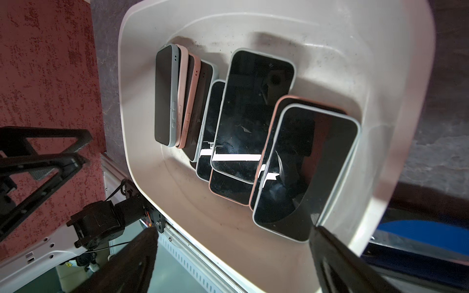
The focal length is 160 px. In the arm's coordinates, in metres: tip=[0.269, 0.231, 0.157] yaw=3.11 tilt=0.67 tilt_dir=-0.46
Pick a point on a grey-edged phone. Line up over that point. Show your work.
Grey-edged phone: pixel (166, 60)
Spot straight below the gripper: (292, 174)
Error right in the image: about -0.204 m
Error up in the image: about 0.138 m
Image right, in the arm's axes = (cos(yaw), sin(yaw)) = (cos(3.11), sin(3.11)) = (-1.000, 0.032)
Image up, in the arm's axes = (-sin(yaw), cos(yaw)) = (-0.032, -1.000)
Move = error right * image right + error up * image up = -0.204 * (-1.000, 0.032) + 0.138 * (-0.032, -1.000) = (0.200, -0.145) m
Goal = tip + move = (0.269, 0.231) + (0.200, -0.145) = (0.469, 0.086) m
Distance to move = sqrt(0.200^2 + (-0.145)^2) = 0.247 m
Lined up before moving (within 0.02 m)? 0.247 >= 0.02, so no
